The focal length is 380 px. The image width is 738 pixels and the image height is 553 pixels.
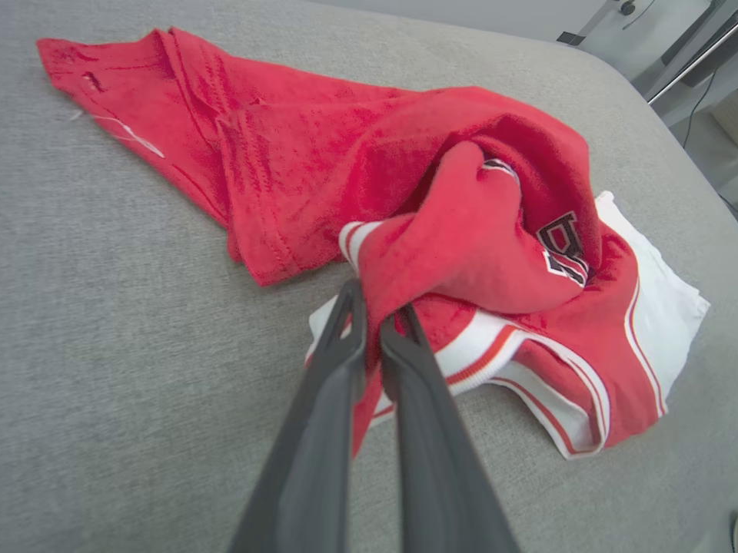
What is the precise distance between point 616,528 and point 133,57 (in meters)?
0.369

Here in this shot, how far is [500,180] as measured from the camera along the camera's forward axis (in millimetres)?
151

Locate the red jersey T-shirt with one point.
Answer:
(328, 154)

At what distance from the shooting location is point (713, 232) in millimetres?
391

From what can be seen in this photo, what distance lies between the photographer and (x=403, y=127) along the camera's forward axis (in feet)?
0.522

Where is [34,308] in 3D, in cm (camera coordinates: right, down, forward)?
(-12.8, 1.2, 13.6)

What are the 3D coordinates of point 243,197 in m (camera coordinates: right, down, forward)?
(-0.059, -0.038, 0.174)

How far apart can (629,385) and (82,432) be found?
0.239 m

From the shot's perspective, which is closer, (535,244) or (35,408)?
(35,408)

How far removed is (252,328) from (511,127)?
14.3cm

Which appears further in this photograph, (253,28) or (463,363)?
(253,28)

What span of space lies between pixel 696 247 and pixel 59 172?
496mm

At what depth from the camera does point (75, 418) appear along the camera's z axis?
0.424 feet

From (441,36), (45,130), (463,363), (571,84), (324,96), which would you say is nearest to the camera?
(463,363)

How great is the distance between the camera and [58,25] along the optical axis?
19.4 cm

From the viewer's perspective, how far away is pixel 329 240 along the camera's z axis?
17.5 centimetres

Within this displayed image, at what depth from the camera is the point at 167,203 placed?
0.563 ft

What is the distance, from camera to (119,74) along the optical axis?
182 millimetres
